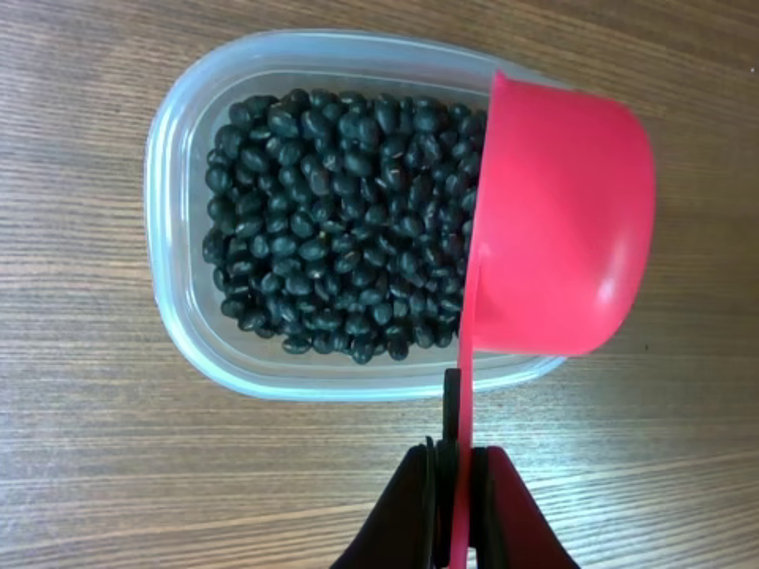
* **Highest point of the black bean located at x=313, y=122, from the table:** 5 centimetres
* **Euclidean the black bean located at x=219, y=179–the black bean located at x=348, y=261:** 5 centimetres
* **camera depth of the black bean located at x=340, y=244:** 19 centimetres
